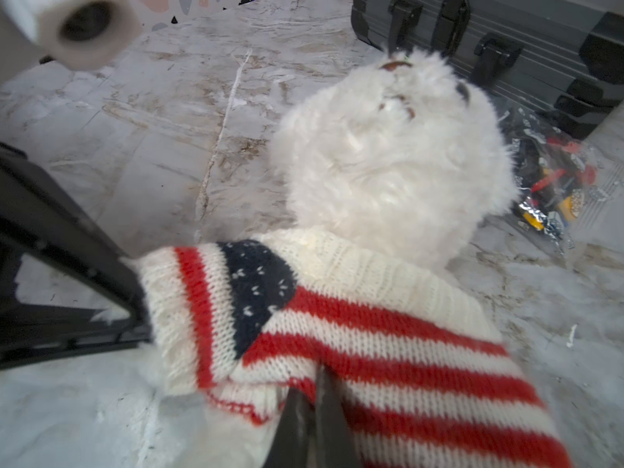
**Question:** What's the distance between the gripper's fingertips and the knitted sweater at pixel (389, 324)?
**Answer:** The knitted sweater at pixel (389, 324) is 3.5 centimeters away.

